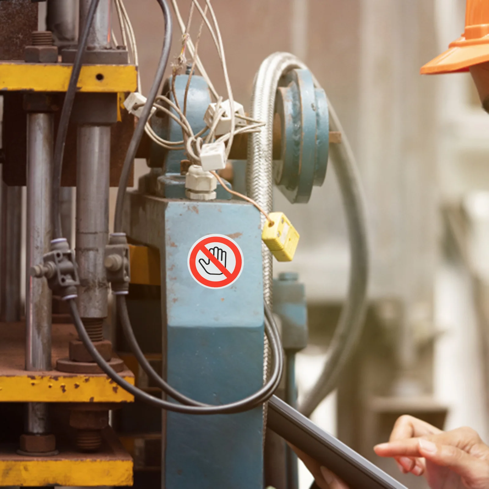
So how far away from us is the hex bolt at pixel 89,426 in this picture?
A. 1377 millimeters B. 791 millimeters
B.
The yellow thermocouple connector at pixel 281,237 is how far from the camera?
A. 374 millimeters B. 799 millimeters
B.
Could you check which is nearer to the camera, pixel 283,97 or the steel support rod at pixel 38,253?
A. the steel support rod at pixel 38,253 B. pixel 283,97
A.
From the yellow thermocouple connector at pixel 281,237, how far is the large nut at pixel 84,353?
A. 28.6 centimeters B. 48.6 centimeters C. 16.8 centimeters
C.
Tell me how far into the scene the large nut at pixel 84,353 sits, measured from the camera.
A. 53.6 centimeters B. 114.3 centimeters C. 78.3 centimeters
C.
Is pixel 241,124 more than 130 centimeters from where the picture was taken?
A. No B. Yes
A.
